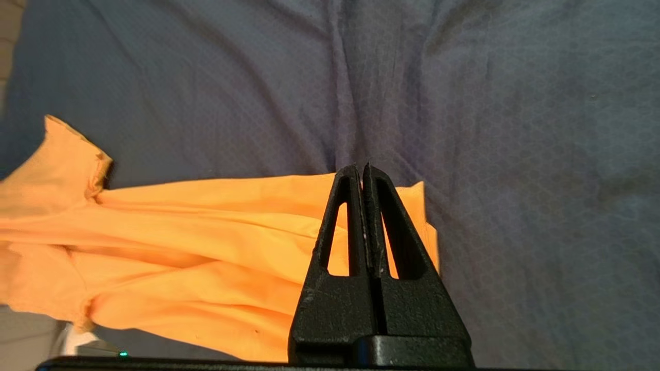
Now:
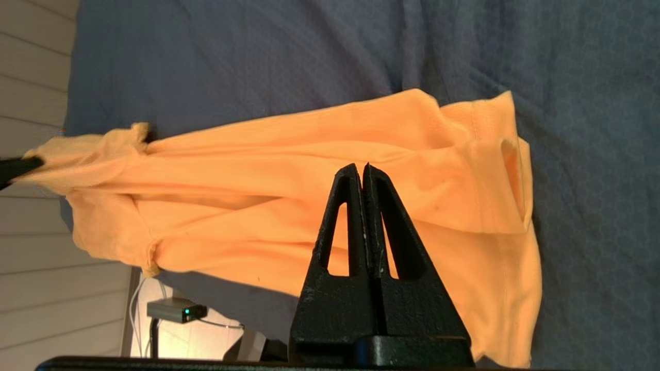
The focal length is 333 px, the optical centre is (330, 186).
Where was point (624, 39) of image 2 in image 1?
[506, 146]
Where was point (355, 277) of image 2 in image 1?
on the gripper
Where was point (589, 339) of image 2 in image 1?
out of view
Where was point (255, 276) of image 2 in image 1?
[195, 337]
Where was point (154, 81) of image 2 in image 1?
[100, 129]
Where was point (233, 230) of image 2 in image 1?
[174, 290]
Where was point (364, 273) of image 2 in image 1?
on the gripper
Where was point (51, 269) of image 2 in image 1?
out of view
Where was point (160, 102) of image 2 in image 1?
[105, 151]
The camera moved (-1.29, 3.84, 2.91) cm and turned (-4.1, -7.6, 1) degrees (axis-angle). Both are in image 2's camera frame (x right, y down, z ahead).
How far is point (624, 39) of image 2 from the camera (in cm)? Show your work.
In image 1: (506, 146)
Lens distortion: small
Corrected for the turn = (506, 146) rotated by (4.1, 7.6, -1) degrees = (569, 113)
Disparity in y = 113 - 39 = 74 px
Pixels from centre = 113 - 186 = -73 px
Depth = (focal length · move down - pixels from centre · move ahead) / disparity = (333 · 3.84 - (-73) · 2.91) / 74 = (1278.72 - (-212.43)) / 74 = 1491.15 / 74 = 20.2 cm
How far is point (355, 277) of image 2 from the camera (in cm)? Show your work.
In image 1: it moves with the camera, so can't triangulate
Depth ≈ 8.4 cm
